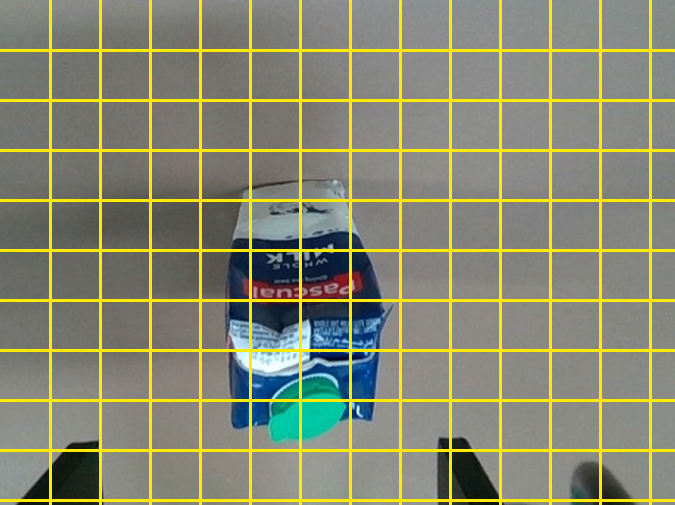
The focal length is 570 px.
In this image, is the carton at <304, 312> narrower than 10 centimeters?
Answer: yes
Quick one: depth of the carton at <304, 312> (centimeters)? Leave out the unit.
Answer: 24.7
